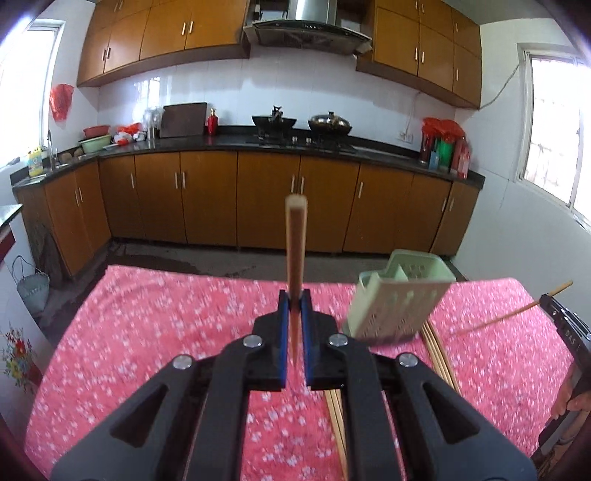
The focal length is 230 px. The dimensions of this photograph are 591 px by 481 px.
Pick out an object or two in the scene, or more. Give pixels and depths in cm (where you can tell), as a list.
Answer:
- pink flowered cloth [166, 333]: 28.8 cm
- pale green perforated utensil holder [396, 299]: 26.2 cm
- wooden chopstick [296, 240]

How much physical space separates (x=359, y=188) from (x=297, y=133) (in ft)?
2.078

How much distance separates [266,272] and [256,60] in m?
1.672

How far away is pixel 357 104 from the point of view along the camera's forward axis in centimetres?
161.6

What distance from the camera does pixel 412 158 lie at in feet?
5.766

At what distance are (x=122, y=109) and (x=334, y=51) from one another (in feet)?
6.582

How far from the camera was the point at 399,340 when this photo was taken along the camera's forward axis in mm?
321

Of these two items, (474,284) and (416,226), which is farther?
(416,226)

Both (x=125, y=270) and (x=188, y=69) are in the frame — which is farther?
(x=188, y=69)

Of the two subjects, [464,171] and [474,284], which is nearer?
[474,284]

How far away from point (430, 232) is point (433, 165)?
57.5 cm

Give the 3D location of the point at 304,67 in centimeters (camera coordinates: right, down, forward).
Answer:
(8.0, -140.7, 144.6)

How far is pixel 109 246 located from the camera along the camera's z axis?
4.732 ft

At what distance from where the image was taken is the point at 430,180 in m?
1.381

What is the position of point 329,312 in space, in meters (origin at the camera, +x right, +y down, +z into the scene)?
(0.061, 0.122, 0.377)

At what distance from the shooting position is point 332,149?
135.8cm

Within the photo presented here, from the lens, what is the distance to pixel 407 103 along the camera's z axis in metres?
1.593

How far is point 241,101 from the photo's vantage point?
1564 mm
